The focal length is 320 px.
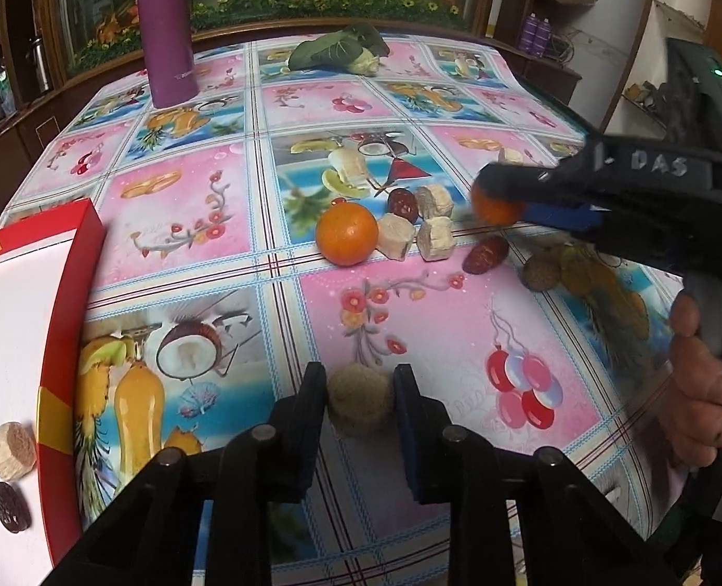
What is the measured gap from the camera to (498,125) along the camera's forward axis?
0.970 ft

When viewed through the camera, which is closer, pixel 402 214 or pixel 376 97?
pixel 402 214

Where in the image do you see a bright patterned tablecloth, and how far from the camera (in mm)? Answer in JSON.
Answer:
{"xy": [196, 209], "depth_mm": 177}

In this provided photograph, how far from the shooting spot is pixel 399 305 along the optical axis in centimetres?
14.9

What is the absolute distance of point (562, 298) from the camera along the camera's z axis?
16.0 centimetres

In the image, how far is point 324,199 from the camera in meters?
0.189

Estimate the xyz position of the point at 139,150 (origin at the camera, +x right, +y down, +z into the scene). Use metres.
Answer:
(-0.202, -0.129, 0.220)

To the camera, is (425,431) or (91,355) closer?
(425,431)

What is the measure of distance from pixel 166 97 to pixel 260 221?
271 millimetres

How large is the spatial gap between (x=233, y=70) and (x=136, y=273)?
365mm

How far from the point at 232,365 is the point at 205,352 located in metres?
0.015

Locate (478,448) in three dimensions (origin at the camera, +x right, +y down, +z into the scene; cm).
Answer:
(3.0, 3.9, 7.1)

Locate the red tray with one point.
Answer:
(68, 270)

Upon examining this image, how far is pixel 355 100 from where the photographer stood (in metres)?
0.290

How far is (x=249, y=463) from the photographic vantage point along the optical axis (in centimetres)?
6.5

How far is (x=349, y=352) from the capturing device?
0.133m

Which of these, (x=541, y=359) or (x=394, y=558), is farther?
(x=541, y=359)

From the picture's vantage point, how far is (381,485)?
0.101 metres
